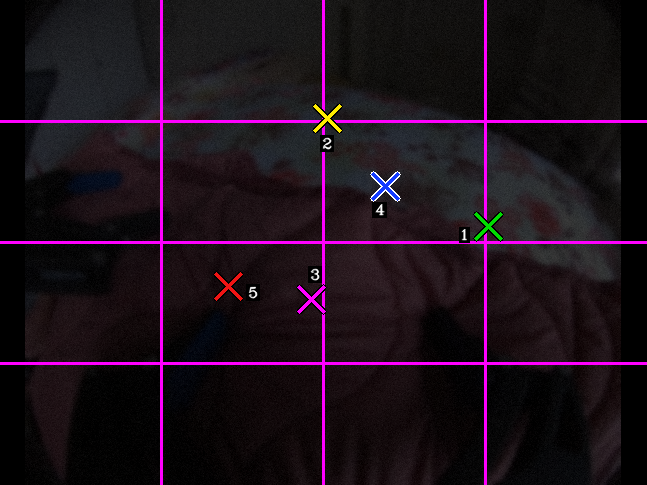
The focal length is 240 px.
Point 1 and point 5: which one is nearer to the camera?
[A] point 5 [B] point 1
A

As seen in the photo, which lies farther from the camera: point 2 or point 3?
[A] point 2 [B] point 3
A

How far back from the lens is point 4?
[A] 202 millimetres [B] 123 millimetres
A

